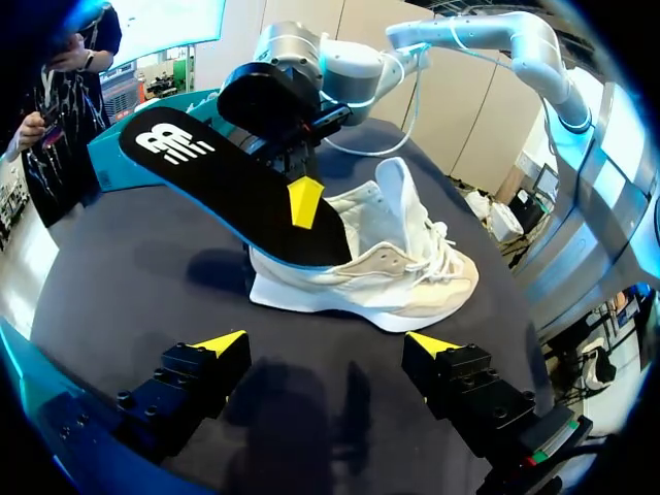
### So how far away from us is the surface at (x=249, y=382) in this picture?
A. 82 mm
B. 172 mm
B

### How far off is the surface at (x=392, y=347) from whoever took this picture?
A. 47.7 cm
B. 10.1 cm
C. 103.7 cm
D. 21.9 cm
D

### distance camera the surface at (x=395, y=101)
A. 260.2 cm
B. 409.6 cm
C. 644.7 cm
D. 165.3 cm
D

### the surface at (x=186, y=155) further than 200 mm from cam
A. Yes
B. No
B

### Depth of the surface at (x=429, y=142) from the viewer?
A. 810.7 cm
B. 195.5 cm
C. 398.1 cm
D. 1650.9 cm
B

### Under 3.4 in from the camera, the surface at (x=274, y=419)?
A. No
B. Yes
A

